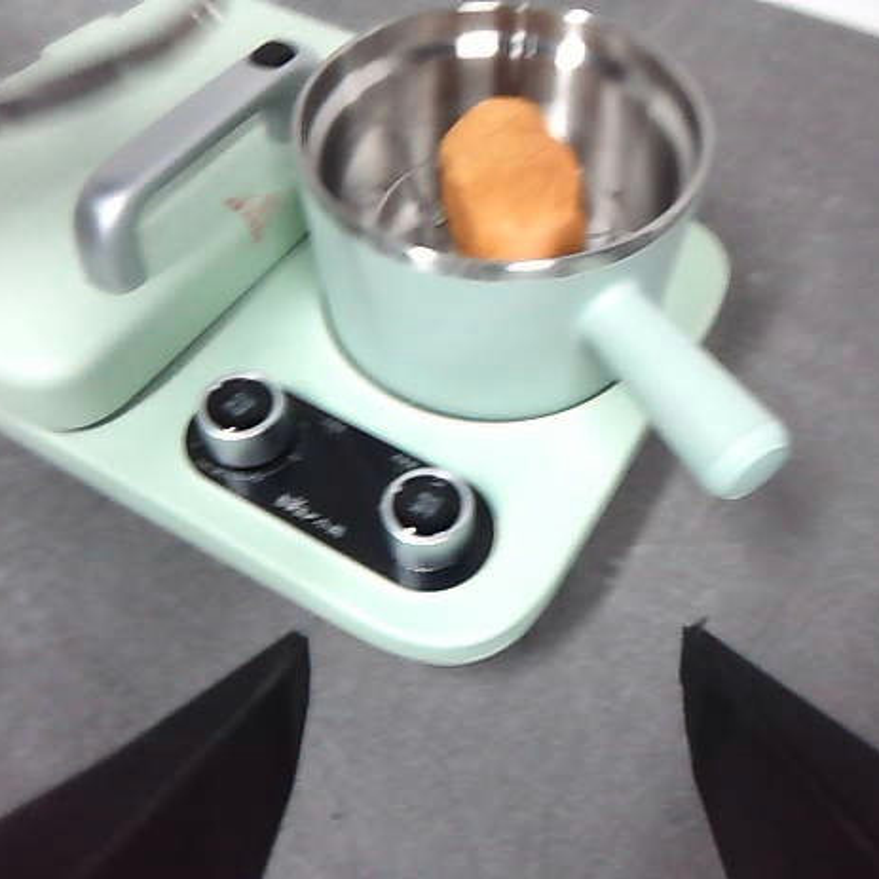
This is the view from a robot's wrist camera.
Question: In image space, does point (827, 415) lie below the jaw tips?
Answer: no

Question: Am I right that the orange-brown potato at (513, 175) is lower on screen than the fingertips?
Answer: no

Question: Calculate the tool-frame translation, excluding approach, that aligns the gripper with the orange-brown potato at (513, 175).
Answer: 0.007 m to the right, 0.053 m up

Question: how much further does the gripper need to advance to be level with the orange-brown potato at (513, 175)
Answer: 0.227 m

